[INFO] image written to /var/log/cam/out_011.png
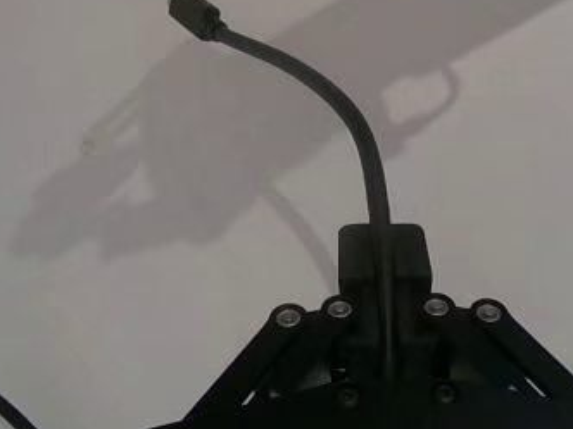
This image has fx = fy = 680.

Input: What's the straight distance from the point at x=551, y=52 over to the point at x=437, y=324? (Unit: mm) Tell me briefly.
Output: Around 158mm.
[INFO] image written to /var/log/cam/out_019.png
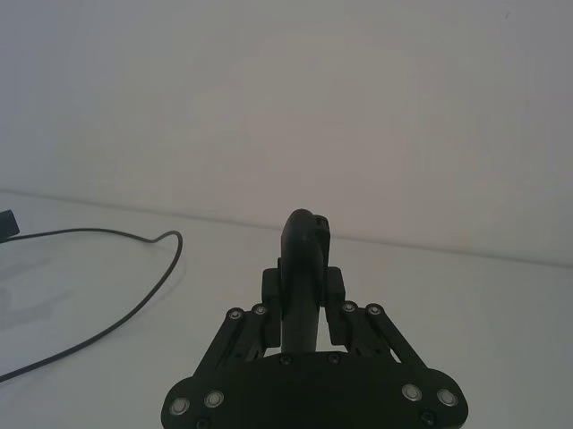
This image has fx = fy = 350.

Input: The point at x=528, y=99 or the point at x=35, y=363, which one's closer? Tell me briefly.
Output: Should be the point at x=35, y=363.
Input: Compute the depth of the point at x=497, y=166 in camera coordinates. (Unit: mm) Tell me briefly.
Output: 417mm, roughly.
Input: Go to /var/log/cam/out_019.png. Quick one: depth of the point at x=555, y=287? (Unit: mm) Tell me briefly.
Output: Somewhere near 394mm.
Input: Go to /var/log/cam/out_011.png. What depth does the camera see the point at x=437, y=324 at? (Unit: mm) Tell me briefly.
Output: The depth is 147mm.
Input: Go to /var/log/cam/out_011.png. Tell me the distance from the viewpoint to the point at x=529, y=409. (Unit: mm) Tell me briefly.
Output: 110mm.
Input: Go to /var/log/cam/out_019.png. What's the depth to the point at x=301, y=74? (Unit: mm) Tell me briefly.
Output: 427mm or so.
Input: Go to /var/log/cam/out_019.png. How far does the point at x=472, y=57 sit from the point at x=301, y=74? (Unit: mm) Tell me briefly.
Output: The distance is about 189mm.
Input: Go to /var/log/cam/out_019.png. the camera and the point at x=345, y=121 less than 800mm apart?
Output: Yes
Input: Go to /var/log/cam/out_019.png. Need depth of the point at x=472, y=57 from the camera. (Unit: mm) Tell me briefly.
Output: 371mm from the camera.
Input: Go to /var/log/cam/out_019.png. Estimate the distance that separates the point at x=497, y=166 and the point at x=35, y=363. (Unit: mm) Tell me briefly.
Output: It's about 509mm.
